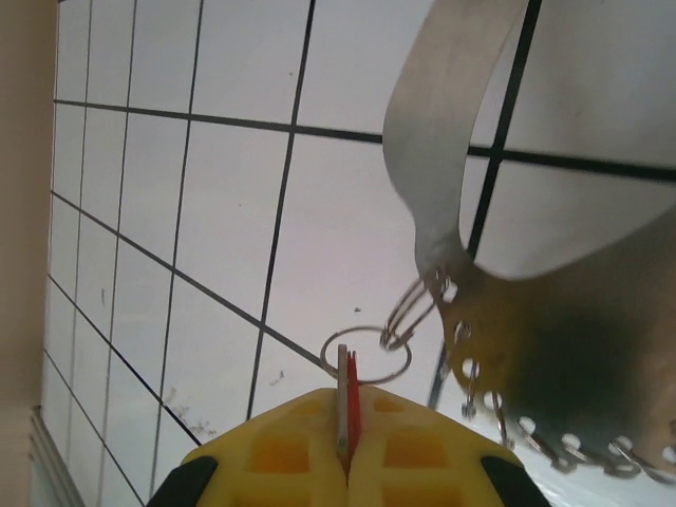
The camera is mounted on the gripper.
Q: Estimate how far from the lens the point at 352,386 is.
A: Close to 7.7 cm.
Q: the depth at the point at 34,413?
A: 57.2 cm, roughly.
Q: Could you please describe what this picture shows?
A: The picture shows a yellow gripper at a wire ring linked to a curved, silvery piece with a row of holes along its edge, against a surface of white tiles with dark grout lines.
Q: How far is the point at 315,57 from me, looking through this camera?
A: Looks like 18.5 cm.
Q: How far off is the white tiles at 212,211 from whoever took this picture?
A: I'd say 24.6 cm.
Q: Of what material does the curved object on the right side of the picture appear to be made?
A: It appears to be made of metal.
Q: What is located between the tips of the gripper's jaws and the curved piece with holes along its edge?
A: Thin wire rings are located between the gripper's tips and the curved piece.
